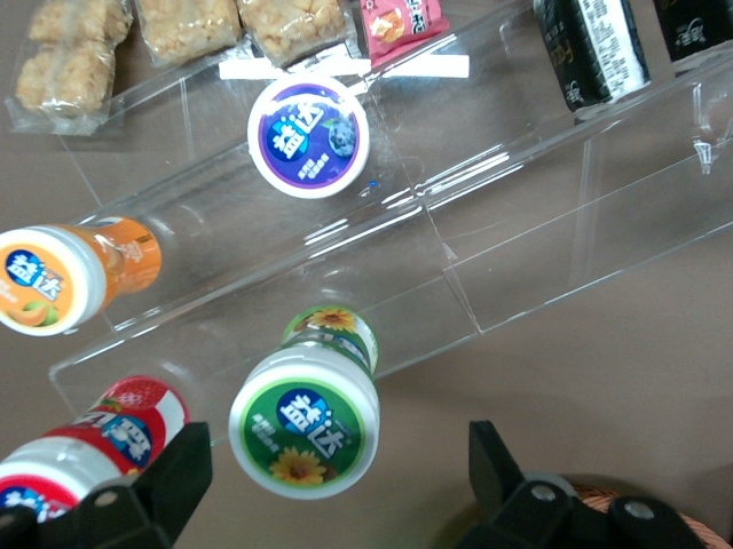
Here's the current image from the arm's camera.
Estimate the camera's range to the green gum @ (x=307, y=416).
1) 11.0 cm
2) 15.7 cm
2
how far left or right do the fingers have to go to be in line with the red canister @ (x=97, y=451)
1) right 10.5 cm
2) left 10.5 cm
2
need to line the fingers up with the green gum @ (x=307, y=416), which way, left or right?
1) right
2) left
2
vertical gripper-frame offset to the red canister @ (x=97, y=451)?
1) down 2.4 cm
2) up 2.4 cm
1
